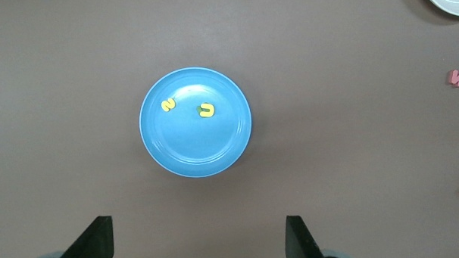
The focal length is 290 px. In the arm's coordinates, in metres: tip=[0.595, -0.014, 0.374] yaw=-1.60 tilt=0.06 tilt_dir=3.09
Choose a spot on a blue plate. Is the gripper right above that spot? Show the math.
Blue plate: at (195, 119)
Where the gripper would land: (213, 114)
Error right in the picture ~ -0.033 m
Error up in the picture ~ -0.008 m
Picture right, in the arm's axes = (cos(yaw), sin(yaw)) = (cos(-1.60), sin(-1.60)) = (-0.029, -1.000)
Picture up, in the arm's axes = (-sin(yaw), cos(yaw)) = (1.000, -0.029)
Move = error right * picture right + error up * picture up = -0.033 * (-0.029, -1.000) + (-0.008) * (1.000, -0.029) = (-0.007, 0.033) m
Goal = tip + move = (0.595, -0.014) + (-0.007, 0.033) = (0.588, 0.019) m
Length of the move = sqrt((-0.007)**2 + 0.033**2) = 0.034 m
Lined up (within 0.02 m)? 0.034 >= 0.02, so no
